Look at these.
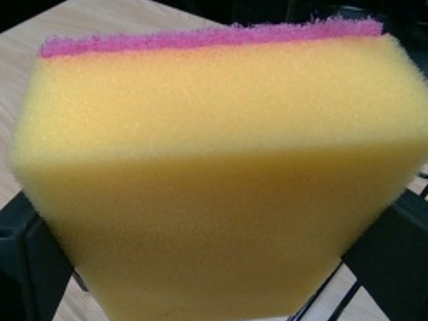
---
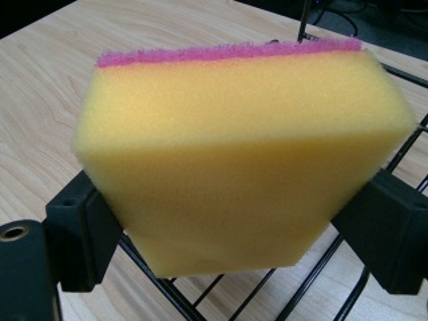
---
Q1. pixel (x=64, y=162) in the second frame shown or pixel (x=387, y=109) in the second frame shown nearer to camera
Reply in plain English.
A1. Comparing pixel (x=64, y=162) in the second frame shown and pixel (x=387, y=109) in the second frame shown, the smaller distance from the camera belongs to pixel (x=387, y=109) in the second frame shown.

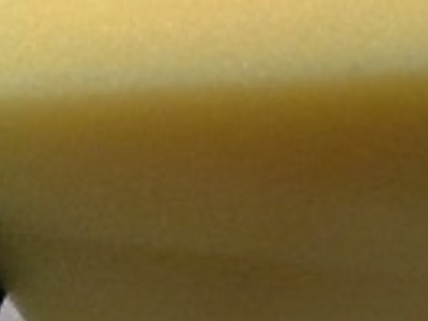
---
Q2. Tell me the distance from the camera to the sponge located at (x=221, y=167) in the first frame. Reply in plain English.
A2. The depth at the sponge located at (x=221, y=167) in the first frame is 53 millimetres.

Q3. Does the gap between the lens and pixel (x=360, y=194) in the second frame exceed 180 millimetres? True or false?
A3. false

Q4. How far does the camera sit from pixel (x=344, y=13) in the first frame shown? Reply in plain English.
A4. The camera is separated from pixel (x=344, y=13) in the first frame shown by 1768 millimetres.

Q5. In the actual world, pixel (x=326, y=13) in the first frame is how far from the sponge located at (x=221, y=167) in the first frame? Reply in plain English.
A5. Straight-line distance, pixel (x=326, y=13) in the first frame to the sponge located at (x=221, y=167) in the first frame: 1860 millimetres.

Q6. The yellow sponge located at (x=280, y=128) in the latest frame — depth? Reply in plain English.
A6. The photo places the yellow sponge located at (x=280, y=128) in the latest frame at a depth of 55 millimetres.

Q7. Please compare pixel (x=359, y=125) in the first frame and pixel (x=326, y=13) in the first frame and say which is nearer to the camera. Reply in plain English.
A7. Comparing how far pixel (x=359, y=125) in the first frame and pixel (x=326, y=13) in the first frame are from the camera, the nearer is pixel (x=359, y=125) in the first frame.

